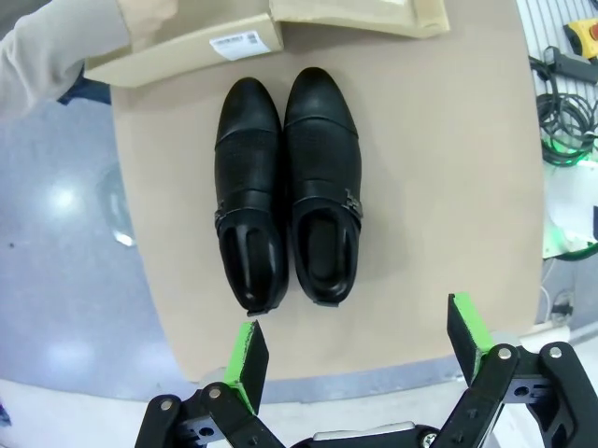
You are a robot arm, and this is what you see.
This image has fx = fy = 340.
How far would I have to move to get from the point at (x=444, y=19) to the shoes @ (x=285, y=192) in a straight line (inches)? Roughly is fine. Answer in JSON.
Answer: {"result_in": 11}
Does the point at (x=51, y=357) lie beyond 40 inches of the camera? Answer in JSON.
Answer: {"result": true}
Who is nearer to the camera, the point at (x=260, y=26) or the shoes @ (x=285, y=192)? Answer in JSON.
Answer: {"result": "point at (x=260, y=26)"}
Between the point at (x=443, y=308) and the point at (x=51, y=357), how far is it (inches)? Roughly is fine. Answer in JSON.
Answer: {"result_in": 88}
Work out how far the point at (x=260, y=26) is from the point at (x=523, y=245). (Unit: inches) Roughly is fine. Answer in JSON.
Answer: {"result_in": 17}
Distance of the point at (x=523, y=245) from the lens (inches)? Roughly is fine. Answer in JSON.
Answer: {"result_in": 16}
